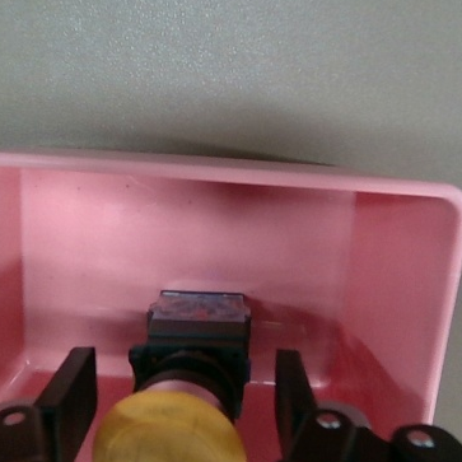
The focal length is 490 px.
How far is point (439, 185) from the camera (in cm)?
11.8
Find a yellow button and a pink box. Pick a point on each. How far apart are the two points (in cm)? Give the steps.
Yellow button: pixel (164, 443), depth: about 11.6 cm
Pink box: pixel (18, 257), depth: about 18.6 cm
Offset in the image plane: about 7.3 cm
Depth offset = 18.6 - 11.6 = 7.0 cm
Total distance = sqrt(offset in the image plane^2 + depth offset^2) = sqrt(7.3^2 + 7.0^2) = 10.1 cm
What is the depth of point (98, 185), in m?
0.185
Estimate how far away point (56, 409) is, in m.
0.121
